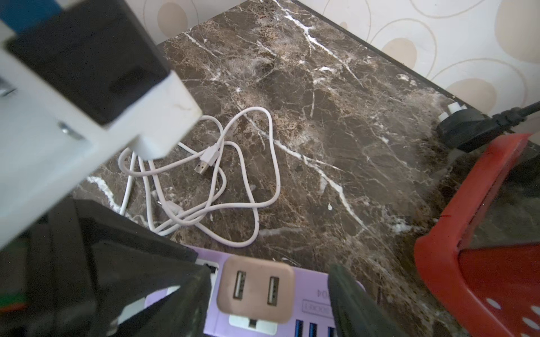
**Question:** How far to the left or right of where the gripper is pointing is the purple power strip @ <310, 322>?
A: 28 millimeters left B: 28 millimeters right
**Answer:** B

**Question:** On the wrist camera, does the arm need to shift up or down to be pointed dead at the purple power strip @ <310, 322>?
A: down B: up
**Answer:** A

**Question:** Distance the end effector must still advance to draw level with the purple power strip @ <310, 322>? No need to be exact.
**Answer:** 10 millimeters

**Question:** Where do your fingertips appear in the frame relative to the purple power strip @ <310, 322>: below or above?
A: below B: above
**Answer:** B

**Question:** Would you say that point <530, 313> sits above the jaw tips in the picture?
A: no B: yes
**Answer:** A

